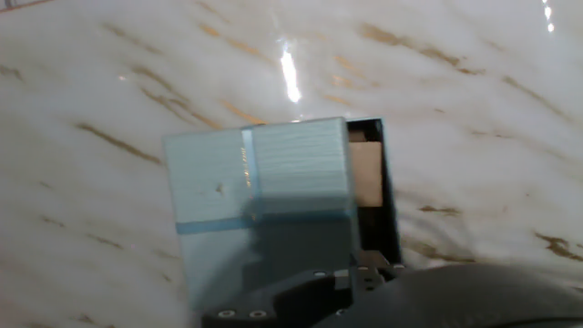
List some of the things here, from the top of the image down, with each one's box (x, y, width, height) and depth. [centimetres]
- light blue gift box: [164, 118, 195, 192]; 33.2 cm
- beige cardboard piece: [349, 142, 34, 65]; 35.5 cm

